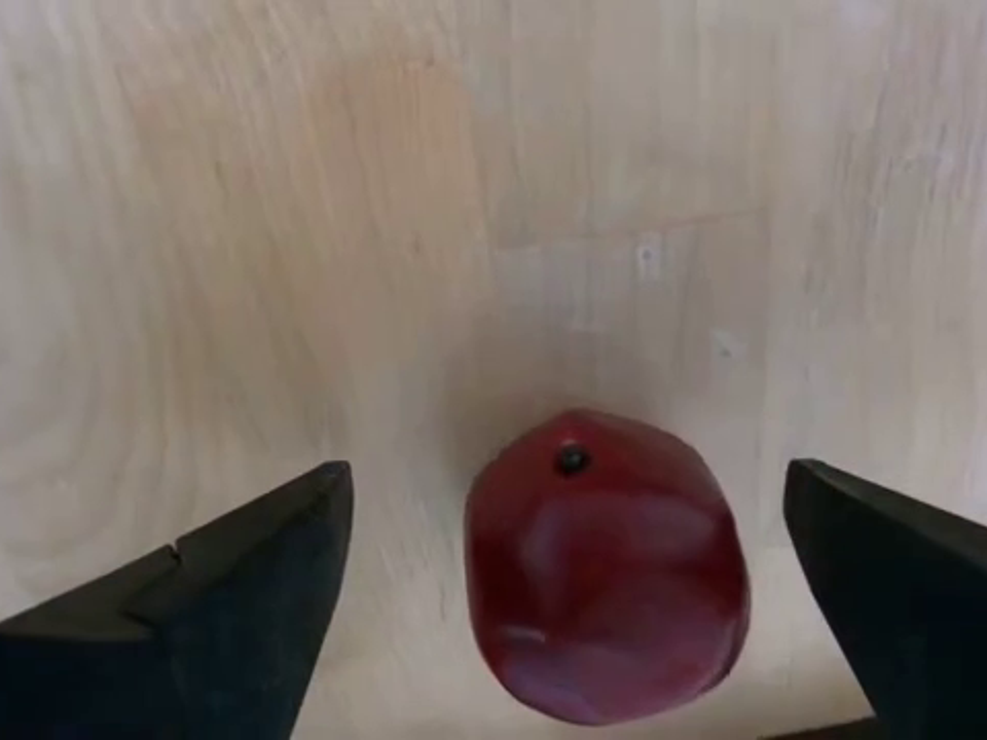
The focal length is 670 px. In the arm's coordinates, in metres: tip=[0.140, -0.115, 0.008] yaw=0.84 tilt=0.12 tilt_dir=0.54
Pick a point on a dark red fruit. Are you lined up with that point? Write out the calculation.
Dark red fruit: at (607, 566)
Going straight down, the gripper lands at: (567, 486)
Offset right in the picture ≈ 0.003 m
Offset up in the picture ≈ -0.004 m
Picture right, in the arm's axes = (cos(yaw), sin(yaw)) = (cos(0.84), sin(0.84)) = (0.667, 0.745)
Picture up, in the arm's axes = (-sin(yaw), cos(yaw)) = (-0.745, 0.667)
Move = offset right · picture right + offset up · picture up = 0.003 · (0.667, 0.745) + (-0.004) · (-0.745, 0.667) = (0.005, 0.000) m
Goal = tip + move = (0.140, -0.115) + (0.005, 0.000) = (0.145, -0.115) m
Distance to move = √(0.005² + 0.000²) = 0.005 m
Lined up (within 0.02 m)? 0.005 < 0.02, so yes
